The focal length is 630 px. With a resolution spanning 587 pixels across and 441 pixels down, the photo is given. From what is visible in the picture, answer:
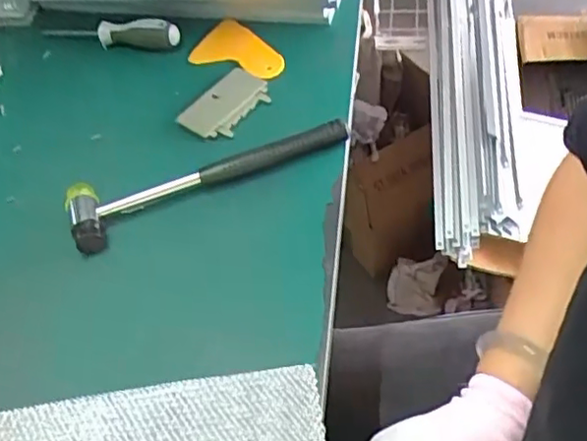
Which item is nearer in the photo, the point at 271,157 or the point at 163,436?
the point at 163,436

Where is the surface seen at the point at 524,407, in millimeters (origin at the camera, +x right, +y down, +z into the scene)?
(141, 114, 383)

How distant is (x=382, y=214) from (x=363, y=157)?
0.374ft

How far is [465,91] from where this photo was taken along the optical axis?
836 mm

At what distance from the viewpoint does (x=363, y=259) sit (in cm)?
130.3

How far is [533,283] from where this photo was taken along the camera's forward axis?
1.380 ft

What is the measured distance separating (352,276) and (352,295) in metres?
0.046

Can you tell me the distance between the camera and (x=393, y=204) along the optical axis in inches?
47.93

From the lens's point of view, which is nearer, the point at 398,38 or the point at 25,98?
the point at 25,98

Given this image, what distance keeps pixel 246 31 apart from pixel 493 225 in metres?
0.342

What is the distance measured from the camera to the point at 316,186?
0.535 metres

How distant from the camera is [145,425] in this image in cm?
40.9

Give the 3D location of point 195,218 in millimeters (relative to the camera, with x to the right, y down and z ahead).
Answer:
(-83, -2, 533)

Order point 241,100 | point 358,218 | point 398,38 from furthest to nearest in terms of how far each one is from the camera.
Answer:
point 358,218, point 398,38, point 241,100

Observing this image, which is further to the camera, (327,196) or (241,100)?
(241,100)

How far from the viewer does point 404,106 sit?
133.7cm

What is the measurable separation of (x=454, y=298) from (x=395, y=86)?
44.6cm

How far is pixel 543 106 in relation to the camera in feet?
3.503

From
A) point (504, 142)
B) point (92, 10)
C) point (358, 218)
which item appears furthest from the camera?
point (358, 218)

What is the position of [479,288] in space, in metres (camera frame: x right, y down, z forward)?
(0.364, 0.134, 1.234)

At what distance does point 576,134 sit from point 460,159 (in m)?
0.333

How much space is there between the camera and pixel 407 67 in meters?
1.277

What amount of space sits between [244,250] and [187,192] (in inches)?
2.82
